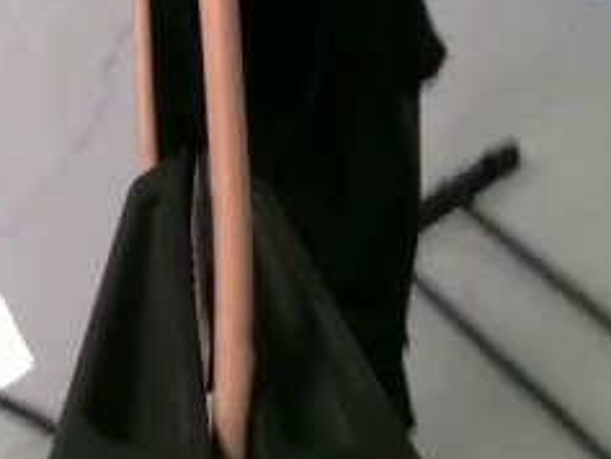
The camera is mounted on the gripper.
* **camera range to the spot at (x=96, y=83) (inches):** 62.2
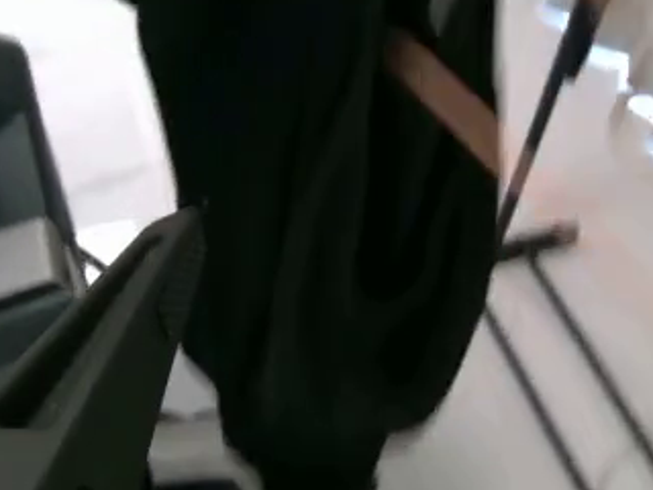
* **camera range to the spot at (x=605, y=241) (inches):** 52.0
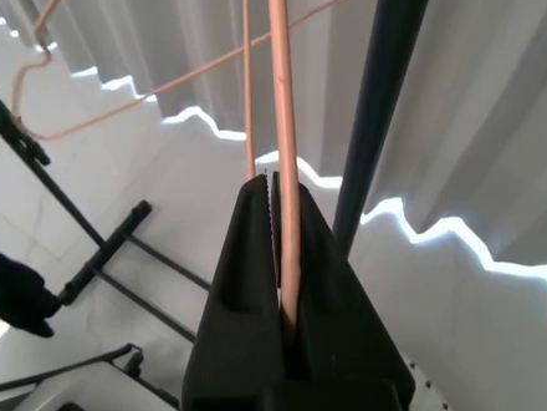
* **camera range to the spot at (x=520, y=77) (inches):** 30.0
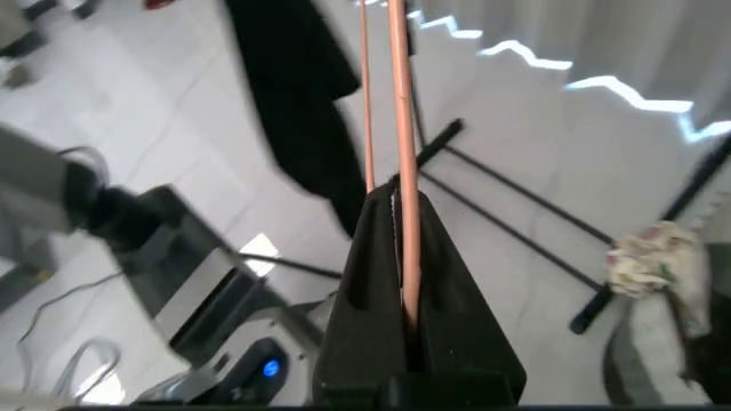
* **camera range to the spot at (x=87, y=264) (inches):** 59.9
